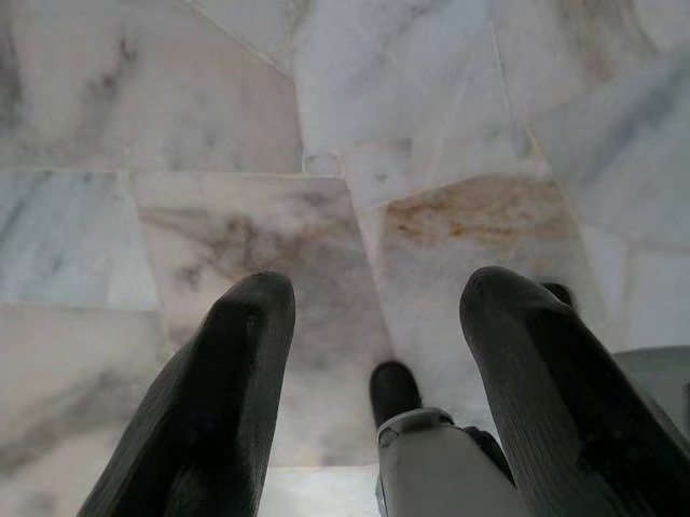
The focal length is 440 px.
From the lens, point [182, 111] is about 69.2cm away.
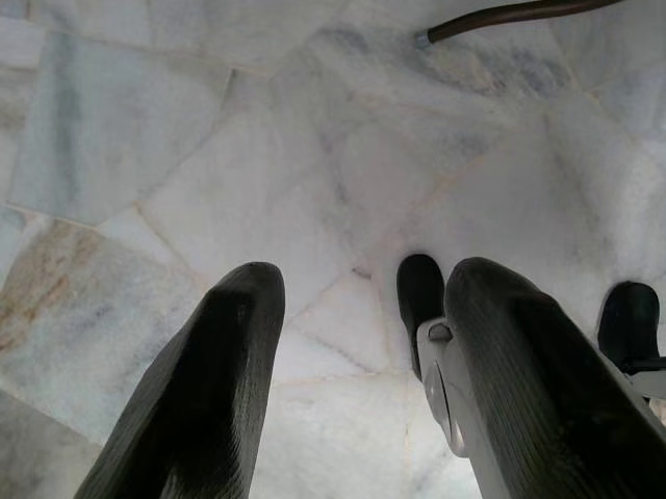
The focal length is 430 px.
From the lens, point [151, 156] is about 71.6cm away.
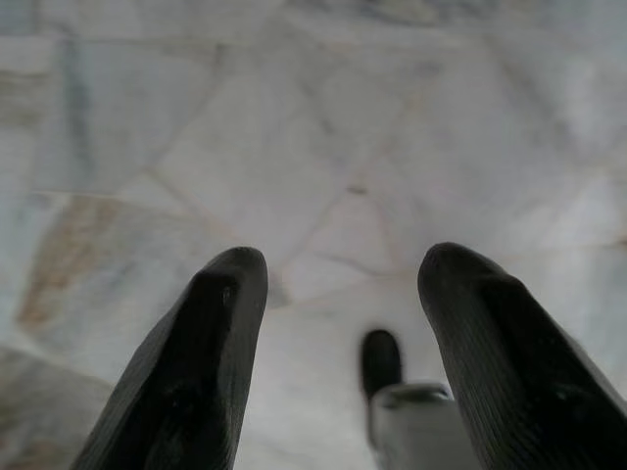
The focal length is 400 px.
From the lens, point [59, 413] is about 76.5cm away.
